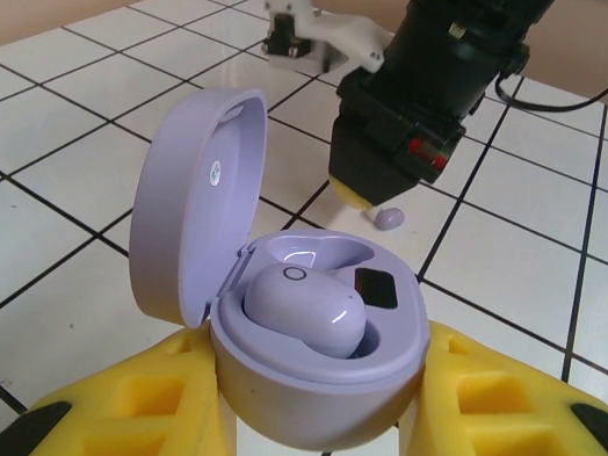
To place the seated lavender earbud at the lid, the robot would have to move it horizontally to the left in the image.
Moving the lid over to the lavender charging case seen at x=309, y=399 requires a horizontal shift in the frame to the right.
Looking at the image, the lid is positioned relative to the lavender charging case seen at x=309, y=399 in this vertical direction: up.
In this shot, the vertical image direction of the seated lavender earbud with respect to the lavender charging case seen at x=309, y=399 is up.
